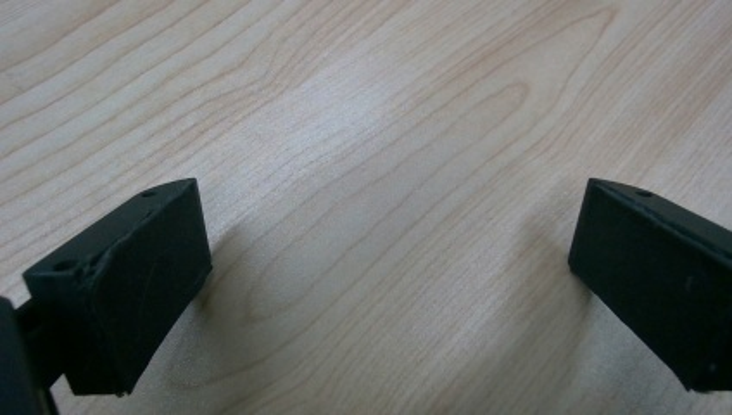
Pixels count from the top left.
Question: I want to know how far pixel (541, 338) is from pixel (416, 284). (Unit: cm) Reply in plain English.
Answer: They're about 3.3 cm apart.

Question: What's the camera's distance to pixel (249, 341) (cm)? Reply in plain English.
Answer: Roughly 9.1 cm from the viewpoint.

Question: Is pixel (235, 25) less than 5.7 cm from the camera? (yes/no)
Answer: No

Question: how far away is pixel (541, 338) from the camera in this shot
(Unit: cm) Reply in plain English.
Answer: Roughly 9.2 cm from the viewpoint.

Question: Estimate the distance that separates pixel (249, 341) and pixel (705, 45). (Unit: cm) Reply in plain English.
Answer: Close to 17.1 cm.

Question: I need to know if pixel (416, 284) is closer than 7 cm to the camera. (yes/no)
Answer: No

